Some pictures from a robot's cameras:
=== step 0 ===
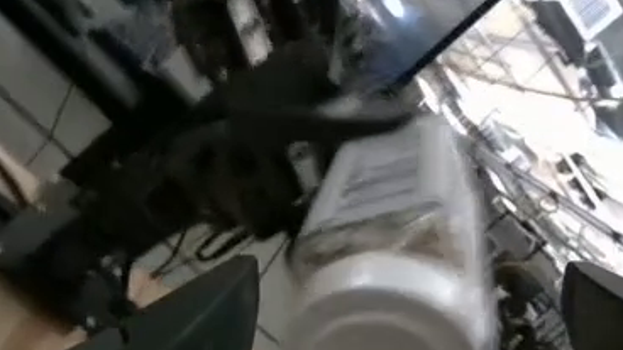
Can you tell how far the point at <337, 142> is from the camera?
0.7 feet
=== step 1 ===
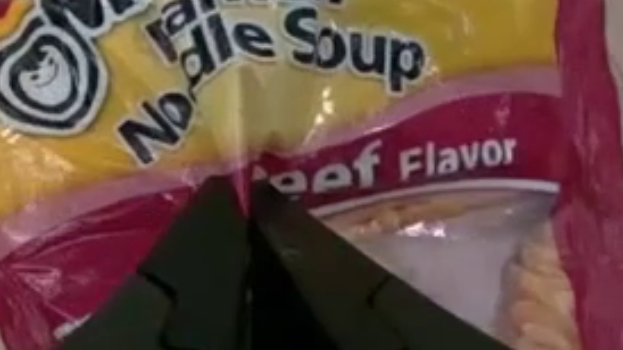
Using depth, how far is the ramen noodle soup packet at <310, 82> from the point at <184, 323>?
0.2 feet
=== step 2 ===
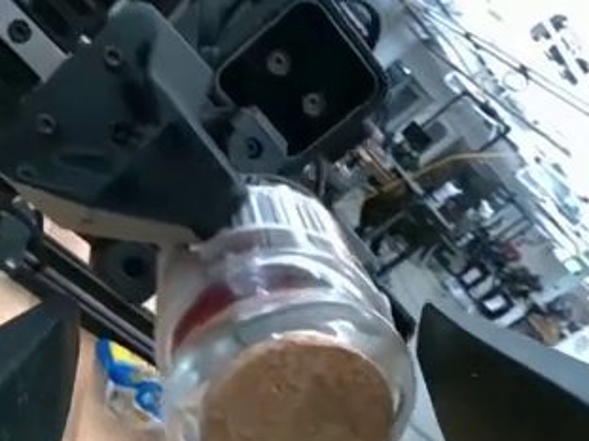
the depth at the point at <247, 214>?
0.4 feet
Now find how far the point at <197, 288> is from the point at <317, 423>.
0.1 feet
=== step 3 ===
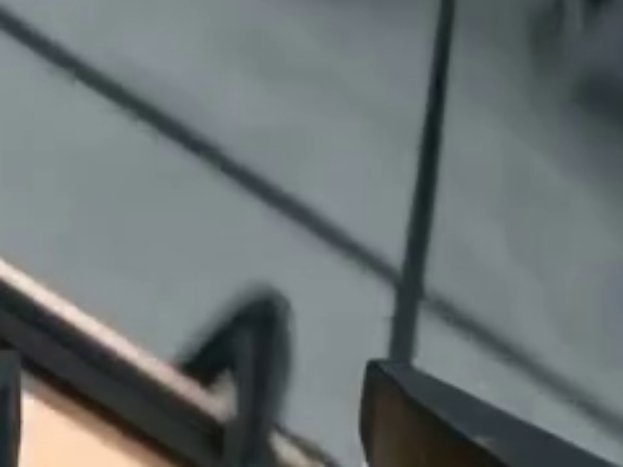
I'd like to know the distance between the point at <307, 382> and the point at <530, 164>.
5.2 feet
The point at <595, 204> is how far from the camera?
10.3 feet
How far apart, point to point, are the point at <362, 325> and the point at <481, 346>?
1.3 feet
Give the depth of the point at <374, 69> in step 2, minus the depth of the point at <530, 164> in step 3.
-9.3 feet
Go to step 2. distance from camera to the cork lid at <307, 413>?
0.3 feet
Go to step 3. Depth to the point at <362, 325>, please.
6.5 feet
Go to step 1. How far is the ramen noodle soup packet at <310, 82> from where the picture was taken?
0.4 feet
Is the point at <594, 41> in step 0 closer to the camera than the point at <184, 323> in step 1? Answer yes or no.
no
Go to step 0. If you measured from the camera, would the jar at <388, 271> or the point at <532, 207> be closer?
the jar at <388, 271>
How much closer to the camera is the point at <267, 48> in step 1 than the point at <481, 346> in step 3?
6.9 feet
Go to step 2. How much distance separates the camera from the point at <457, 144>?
16.4 feet
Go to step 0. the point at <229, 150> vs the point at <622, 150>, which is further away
the point at <622, 150>
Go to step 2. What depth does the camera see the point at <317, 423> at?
0.3 feet
